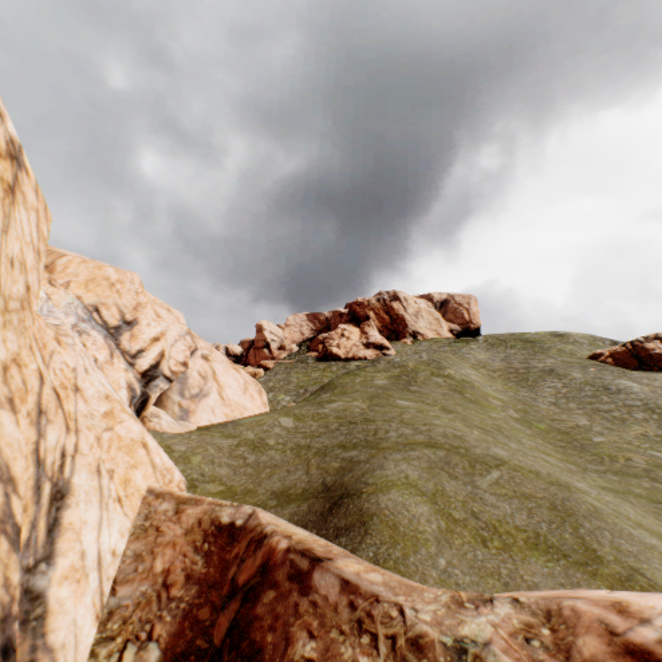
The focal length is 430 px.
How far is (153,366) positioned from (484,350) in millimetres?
57263

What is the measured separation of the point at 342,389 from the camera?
2810cm

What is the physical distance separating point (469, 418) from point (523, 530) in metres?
13.0

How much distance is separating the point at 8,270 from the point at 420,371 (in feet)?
99.1

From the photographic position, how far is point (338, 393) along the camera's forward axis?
89.6 ft

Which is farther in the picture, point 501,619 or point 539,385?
point 539,385

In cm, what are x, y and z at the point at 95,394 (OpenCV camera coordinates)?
(-580, 161, 1055)

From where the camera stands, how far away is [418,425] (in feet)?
55.3

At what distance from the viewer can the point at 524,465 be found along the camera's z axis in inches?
507

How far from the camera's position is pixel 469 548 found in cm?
883

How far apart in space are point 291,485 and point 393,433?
4.75 meters

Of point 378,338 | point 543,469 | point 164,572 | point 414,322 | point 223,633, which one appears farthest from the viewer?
point 414,322

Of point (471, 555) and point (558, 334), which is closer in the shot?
point (471, 555)

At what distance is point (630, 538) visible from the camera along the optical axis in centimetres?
964

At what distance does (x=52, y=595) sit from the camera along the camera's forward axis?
673 cm

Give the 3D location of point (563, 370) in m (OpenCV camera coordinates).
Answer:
(25.84, 4.54, 47.38)

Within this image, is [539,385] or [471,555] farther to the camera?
[539,385]

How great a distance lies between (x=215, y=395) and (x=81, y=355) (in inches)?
513

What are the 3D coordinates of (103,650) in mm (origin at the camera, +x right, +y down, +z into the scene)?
(-3854, 5446, 7063)

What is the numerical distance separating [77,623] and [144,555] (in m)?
2.05

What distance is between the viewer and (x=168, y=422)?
60.1ft

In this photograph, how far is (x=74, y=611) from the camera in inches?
275

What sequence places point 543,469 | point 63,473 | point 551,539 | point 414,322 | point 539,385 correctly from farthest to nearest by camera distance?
point 414,322 → point 539,385 → point 543,469 → point 551,539 → point 63,473
